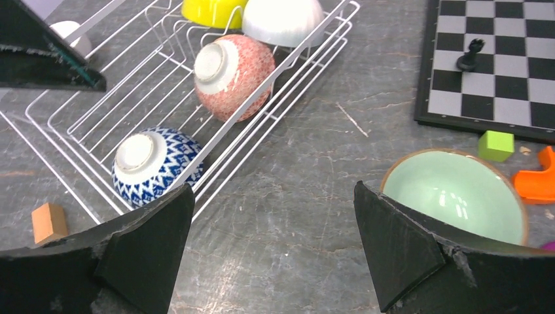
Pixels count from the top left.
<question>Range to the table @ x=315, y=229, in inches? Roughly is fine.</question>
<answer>13 in</answer>
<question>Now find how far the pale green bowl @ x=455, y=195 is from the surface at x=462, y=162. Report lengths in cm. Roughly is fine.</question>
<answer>3 cm</answer>
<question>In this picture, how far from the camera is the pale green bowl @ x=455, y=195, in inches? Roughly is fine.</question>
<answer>11 in</answer>
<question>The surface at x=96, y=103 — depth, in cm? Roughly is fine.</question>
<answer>48 cm</answer>
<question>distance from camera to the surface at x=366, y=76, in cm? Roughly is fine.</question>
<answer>41 cm</answer>
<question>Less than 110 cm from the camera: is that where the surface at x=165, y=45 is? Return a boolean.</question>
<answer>True</answer>
